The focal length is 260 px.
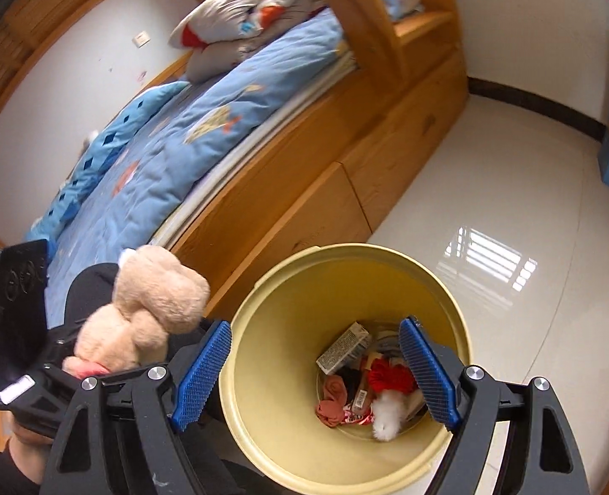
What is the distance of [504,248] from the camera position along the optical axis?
1.469ft

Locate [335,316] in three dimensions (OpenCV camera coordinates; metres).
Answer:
(0.053, 0.119, 0.436)

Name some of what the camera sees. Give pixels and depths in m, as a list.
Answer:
- yellow trash bin [273,434]: 0.269 m
- small box [343,347]: 0.449 m
- pink cloth [334,406]: 0.405 m
- blue quilt [167,146]: 0.444 m
- wooden bed [315,172]: 0.440 m

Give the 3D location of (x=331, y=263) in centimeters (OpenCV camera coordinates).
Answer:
(3.3, 1.9, 32.1)

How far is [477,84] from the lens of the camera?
2.169ft

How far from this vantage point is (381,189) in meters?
0.57

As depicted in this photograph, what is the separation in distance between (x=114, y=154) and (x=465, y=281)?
5.102 ft

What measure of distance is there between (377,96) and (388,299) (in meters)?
0.39

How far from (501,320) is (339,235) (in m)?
0.39

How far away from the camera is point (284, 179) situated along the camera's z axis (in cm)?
40.9

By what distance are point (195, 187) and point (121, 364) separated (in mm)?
301

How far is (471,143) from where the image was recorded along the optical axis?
2.038 ft

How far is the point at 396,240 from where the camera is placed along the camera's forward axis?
1.931 ft

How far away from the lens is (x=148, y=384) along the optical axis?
0.07 meters

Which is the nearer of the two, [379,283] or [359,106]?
[379,283]

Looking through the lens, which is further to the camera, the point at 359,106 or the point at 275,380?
the point at 359,106

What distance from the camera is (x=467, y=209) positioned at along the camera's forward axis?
0.54m

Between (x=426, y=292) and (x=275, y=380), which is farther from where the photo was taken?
(x=275, y=380)
